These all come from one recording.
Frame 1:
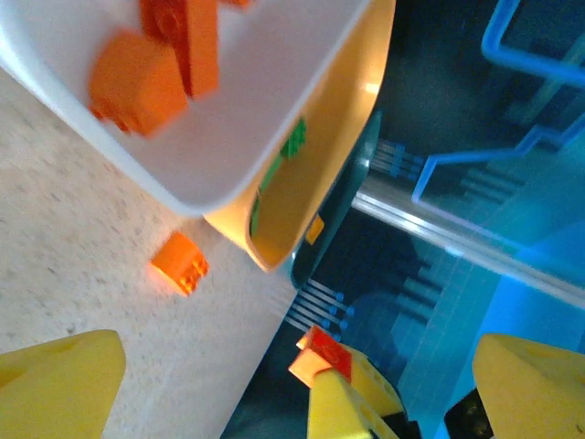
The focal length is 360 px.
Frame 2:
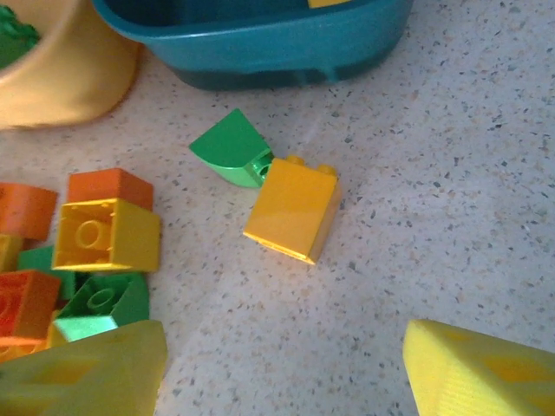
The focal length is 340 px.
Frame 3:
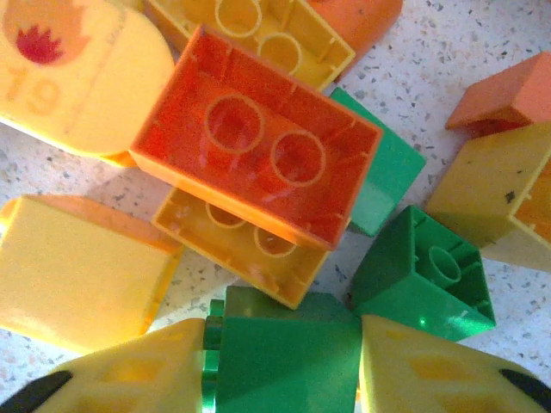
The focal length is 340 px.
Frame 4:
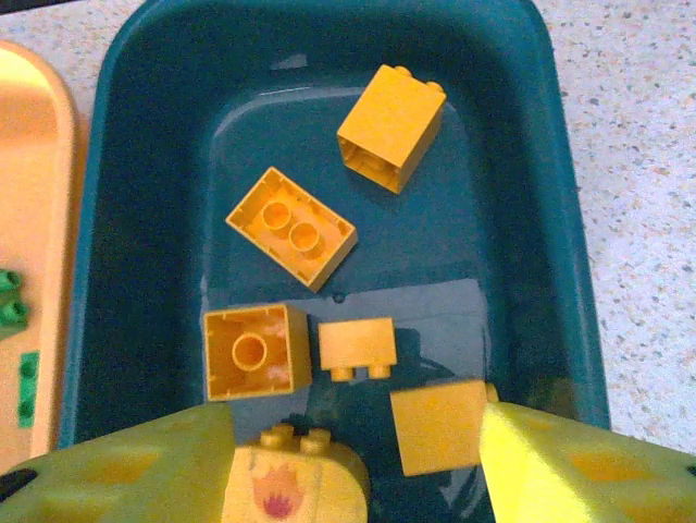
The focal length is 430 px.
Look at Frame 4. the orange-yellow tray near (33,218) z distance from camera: 21.7 centimetres
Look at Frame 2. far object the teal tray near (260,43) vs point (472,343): the teal tray near (260,43)
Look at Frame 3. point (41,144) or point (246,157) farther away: point (41,144)
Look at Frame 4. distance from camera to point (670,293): 18.7 centimetres
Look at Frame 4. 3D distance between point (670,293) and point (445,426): 11.8 centimetres
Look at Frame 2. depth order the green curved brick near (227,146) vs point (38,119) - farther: point (38,119)
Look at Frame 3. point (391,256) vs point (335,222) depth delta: 3.1 centimetres
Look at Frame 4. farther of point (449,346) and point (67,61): point (67,61)
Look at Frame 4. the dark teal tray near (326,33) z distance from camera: 18.3 centimetres
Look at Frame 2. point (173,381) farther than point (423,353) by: 9.3 centimetres
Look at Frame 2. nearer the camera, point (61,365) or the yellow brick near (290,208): point (61,365)
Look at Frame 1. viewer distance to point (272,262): 32.7 centimetres
